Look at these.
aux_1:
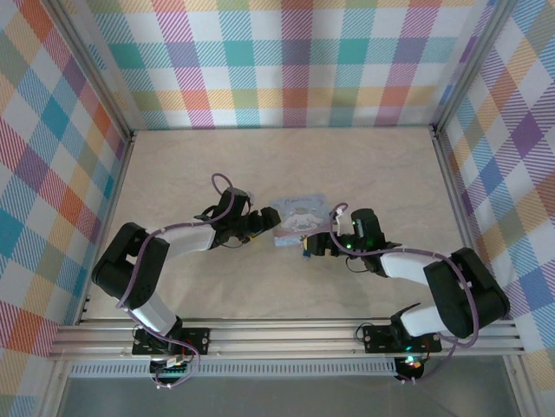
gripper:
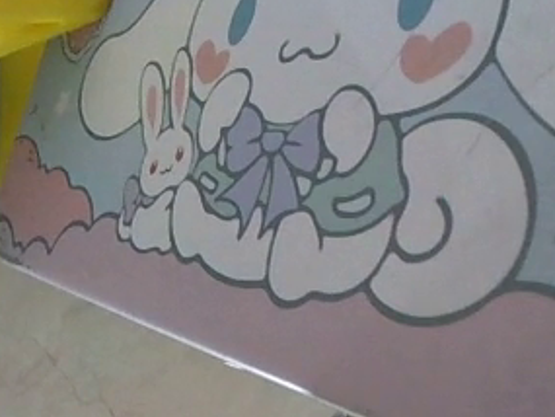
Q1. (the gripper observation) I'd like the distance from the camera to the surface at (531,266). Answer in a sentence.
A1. That's 6.9cm.

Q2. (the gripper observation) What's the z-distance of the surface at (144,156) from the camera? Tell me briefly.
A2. Roughly 12.6cm from the viewpoint.

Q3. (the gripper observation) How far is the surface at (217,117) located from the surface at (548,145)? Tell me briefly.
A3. Estimated: 5.6cm.

